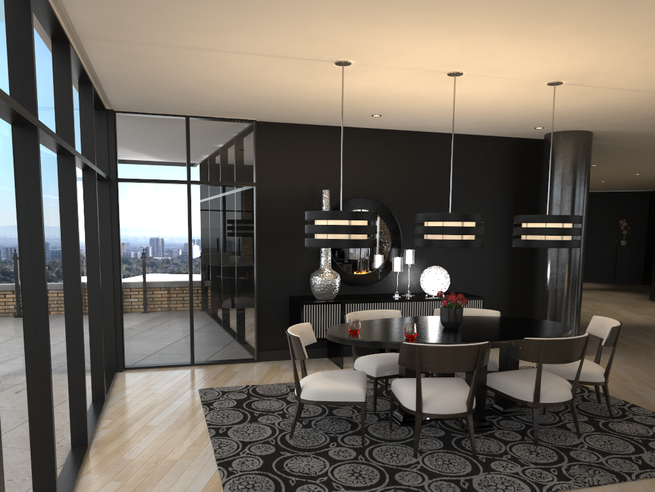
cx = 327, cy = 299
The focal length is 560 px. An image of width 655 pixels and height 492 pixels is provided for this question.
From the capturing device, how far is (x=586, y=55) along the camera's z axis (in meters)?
3.84

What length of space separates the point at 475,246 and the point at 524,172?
361 centimetres

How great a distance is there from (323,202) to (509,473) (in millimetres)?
3610

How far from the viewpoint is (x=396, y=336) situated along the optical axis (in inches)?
165

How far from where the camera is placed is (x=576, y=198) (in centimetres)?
678

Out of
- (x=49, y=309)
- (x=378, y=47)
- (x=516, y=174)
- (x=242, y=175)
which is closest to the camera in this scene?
(x=49, y=309)

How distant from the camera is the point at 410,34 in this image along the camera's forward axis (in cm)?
347

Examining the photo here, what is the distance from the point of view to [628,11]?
3.07 m

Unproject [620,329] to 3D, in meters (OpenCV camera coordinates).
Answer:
(2.37, 0.24, 4.57)

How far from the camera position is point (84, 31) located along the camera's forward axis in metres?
3.45

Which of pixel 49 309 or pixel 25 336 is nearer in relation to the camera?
pixel 25 336

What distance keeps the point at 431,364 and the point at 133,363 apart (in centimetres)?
377

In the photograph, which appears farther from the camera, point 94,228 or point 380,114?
point 380,114

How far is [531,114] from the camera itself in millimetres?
5797

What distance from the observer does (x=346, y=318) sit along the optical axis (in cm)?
499

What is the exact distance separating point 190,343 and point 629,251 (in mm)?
14734

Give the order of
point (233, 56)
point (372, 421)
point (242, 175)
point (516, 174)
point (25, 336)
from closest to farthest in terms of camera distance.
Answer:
point (25, 336) → point (233, 56) → point (372, 421) → point (242, 175) → point (516, 174)

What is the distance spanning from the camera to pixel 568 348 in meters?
4.00

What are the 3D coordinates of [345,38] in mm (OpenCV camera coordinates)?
(111, -1641, 3550)

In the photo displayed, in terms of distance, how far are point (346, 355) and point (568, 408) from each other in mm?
2742

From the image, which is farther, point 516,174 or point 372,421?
point 516,174

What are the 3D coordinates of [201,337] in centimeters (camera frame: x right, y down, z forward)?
(-143, 43, 640)

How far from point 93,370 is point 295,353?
73.2 inches
